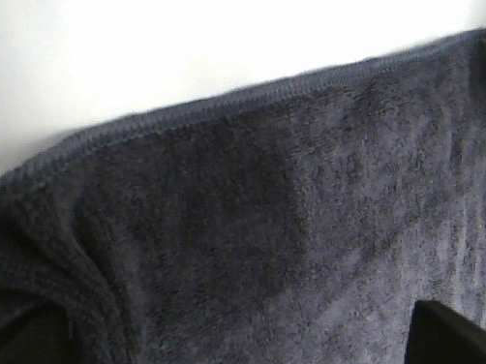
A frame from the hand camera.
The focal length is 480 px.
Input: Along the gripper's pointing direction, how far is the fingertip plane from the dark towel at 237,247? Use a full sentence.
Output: Looking down the gripper's axis, the fingertips are behind the dark towel at 237,247 by 1.5 in.
